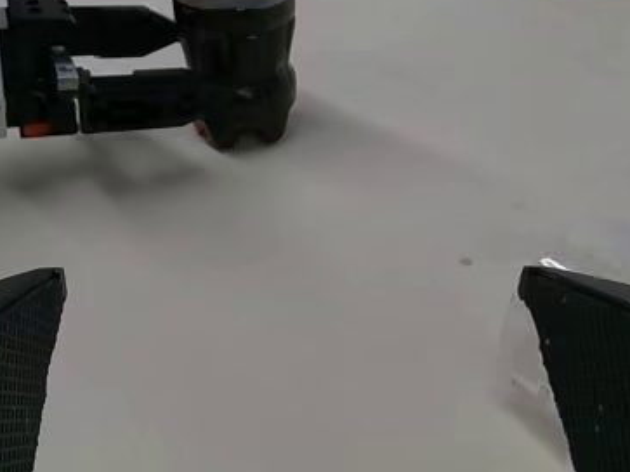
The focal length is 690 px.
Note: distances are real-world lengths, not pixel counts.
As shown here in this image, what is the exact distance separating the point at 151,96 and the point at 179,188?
1.89 inches

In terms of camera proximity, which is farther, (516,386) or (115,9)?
(115,9)

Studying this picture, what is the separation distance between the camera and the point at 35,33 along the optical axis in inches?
11.62

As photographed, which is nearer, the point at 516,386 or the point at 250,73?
the point at 516,386

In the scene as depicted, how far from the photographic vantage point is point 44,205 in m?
0.32

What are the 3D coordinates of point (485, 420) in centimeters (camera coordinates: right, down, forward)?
(5.6, 6.1, 23.7)

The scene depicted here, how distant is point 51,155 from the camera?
0.36 m

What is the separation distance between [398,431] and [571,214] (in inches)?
5.91

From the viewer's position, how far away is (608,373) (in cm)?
8.6

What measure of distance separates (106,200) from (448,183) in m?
0.17

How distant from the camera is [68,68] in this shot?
0.30 meters

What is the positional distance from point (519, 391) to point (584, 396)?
16.4cm

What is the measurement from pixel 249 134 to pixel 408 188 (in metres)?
0.10

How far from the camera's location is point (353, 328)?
0.27 meters

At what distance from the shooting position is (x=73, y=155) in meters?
0.36

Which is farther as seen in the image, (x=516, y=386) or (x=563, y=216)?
(x=563, y=216)

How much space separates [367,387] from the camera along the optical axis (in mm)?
247

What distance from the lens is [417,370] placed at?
0.25m

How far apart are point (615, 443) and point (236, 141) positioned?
30.1 cm

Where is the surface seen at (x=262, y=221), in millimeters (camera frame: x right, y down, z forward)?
(-25, -7, 322)

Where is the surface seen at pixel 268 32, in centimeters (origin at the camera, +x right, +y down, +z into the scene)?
(-2.4, -10.1, 33.7)
